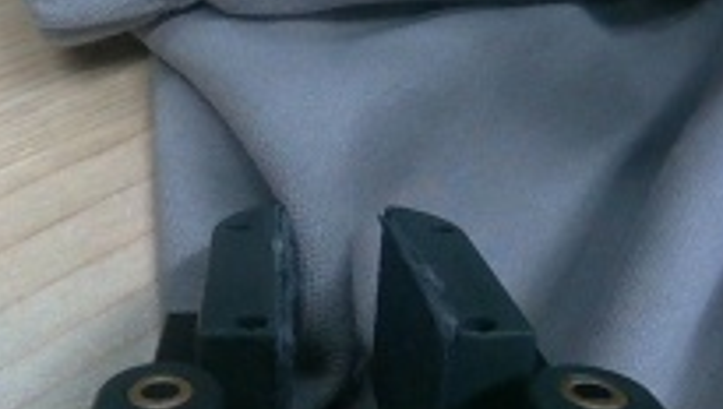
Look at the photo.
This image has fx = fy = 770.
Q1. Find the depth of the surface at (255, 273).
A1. Approximately 8.3 centimetres

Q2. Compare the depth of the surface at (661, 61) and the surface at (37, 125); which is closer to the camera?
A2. The surface at (37, 125)

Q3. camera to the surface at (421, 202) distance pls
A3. Approximately 11.9 centimetres

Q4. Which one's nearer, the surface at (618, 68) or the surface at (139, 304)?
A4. The surface at (139, 304)

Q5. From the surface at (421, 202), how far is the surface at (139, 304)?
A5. Approximately 4.6 centimetres

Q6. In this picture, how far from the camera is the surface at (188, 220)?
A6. Approximately 10.8 centimetres

